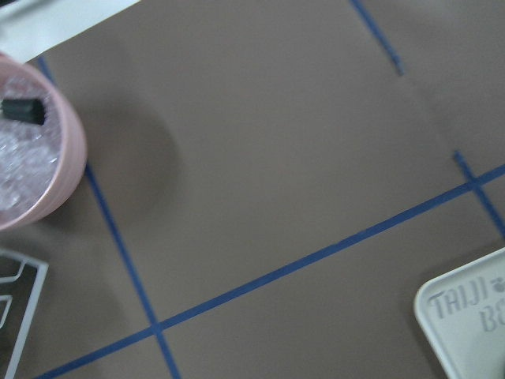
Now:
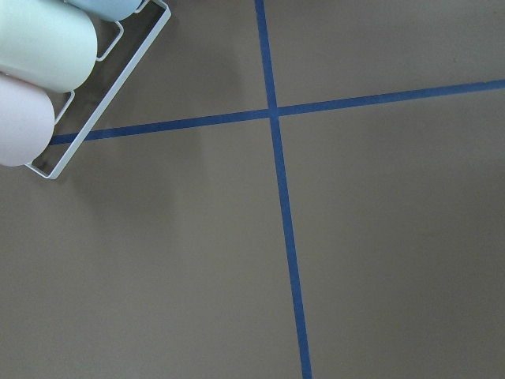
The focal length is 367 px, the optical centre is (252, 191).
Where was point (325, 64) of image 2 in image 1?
[189, 270]
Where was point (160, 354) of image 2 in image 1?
out of view
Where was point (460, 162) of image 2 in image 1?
[336, 327]
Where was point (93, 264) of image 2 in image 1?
out of view
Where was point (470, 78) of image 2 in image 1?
[322, 243]
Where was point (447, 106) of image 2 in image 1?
[308, 277]
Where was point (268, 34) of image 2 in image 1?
[133, 258]
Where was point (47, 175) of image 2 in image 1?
out of view
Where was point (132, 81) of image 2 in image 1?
[33, 335]
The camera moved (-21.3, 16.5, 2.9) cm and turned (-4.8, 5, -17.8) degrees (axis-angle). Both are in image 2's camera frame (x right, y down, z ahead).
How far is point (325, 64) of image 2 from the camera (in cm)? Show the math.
Same point in image 1: (189, 270)
Lens distortion: small
With the camera's turn undone = (189, 270) rotated by (4.8, -5, 17.8) degrees = (140, 212)
Shift in x = 140 - 325 = -185 px
Pixels from centre = 140 - 252 = -112 px
Depth = (focal length · move right - pixels from centre · move ahead) / shift = (367 · (-21.3) - (-112) · 2.9) / (-185) = (-7817.1 - (-324.8)) / (-185) = -7492.3 / (-185) = 40.5 cm
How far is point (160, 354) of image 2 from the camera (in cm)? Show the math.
Same point in image 1: out of view, so can't triangulate
Depth ≈ 38.8 cm
